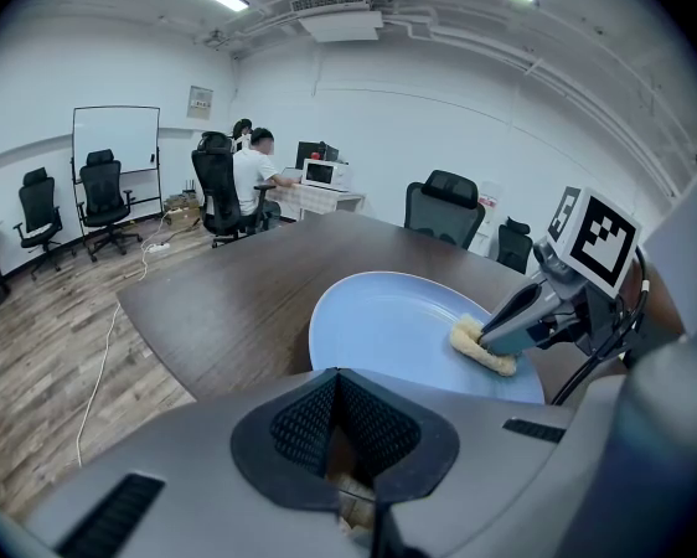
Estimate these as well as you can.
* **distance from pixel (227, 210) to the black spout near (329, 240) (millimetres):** Can't see any black spout.
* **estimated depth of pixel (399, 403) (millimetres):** 68
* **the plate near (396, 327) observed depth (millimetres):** 221
